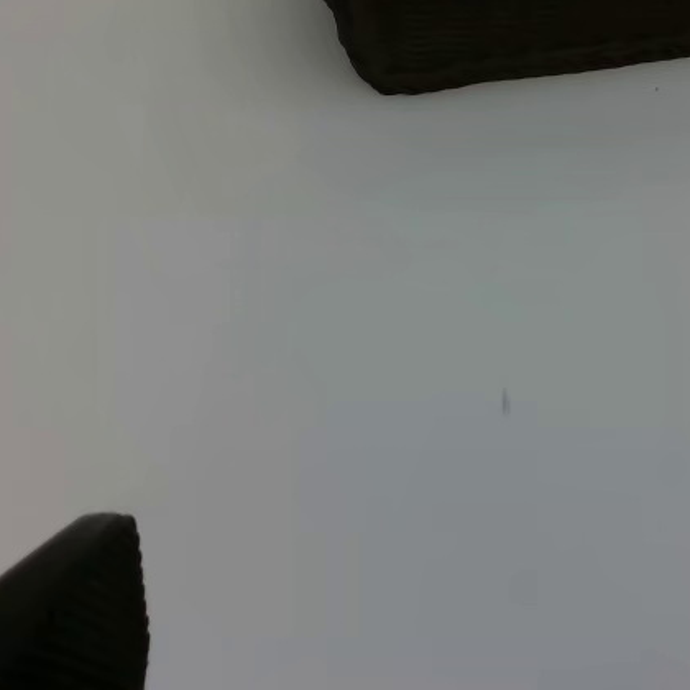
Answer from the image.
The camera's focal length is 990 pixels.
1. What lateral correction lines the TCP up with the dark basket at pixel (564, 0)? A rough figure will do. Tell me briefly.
My estimate is 2 in to the right.
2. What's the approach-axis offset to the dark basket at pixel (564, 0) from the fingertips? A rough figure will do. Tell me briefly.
Looks like 16 in.
